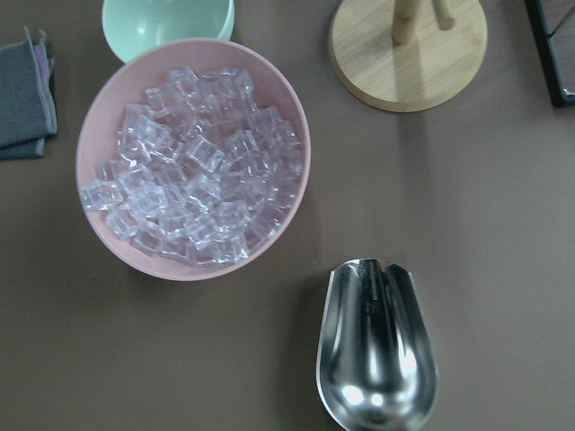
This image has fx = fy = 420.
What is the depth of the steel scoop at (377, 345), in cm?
36.3
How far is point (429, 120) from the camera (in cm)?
41.1
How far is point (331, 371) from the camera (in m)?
0.363
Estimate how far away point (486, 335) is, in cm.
37.8
